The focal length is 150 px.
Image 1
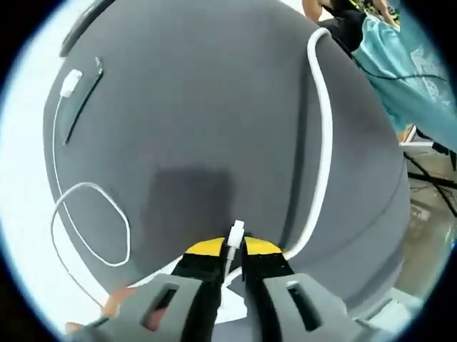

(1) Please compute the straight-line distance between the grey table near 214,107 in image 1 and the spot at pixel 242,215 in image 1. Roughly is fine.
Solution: ~9 centimetres
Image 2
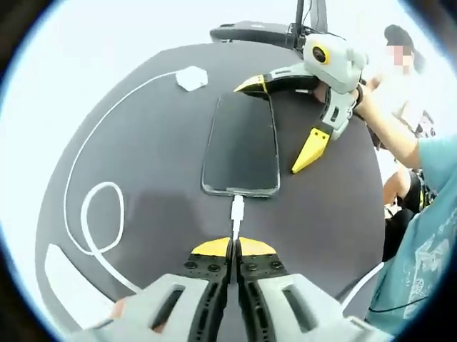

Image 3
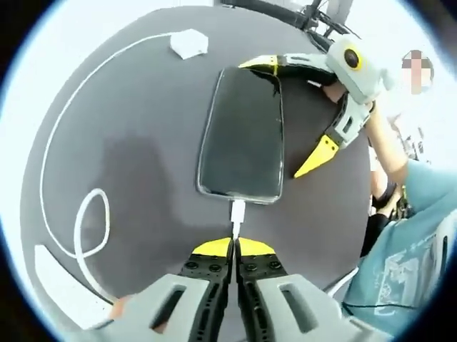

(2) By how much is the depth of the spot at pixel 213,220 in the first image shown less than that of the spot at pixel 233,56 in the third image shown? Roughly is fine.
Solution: 6 centimetres
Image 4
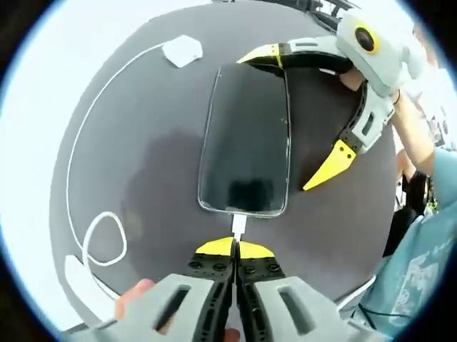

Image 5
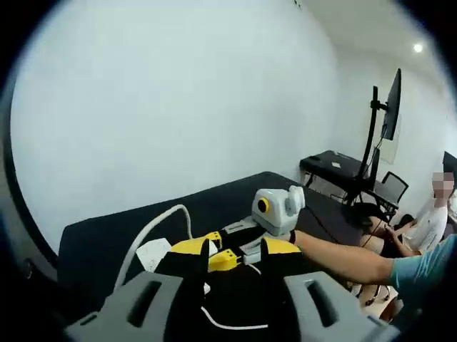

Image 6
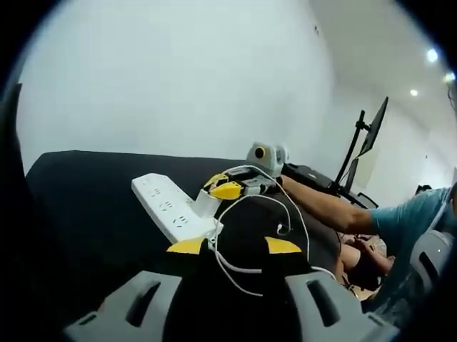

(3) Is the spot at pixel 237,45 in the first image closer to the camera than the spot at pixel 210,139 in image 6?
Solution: Yes
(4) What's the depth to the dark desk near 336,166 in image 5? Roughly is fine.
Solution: ~124 centimetres
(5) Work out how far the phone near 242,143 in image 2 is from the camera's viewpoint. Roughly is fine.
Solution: ~17 centimetres
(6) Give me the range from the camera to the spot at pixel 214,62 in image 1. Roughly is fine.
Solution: ~11 centimetres
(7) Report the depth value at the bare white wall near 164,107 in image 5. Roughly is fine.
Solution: ~46 centimetres
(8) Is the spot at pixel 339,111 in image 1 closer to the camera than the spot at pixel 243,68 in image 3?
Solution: Yes
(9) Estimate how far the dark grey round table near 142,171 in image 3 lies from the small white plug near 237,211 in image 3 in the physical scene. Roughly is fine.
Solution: ~10 centimetres
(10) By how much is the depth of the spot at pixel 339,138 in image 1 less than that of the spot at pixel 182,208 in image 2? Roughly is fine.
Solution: 4 centimetres
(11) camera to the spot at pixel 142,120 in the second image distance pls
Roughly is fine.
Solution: ~21 centimetres
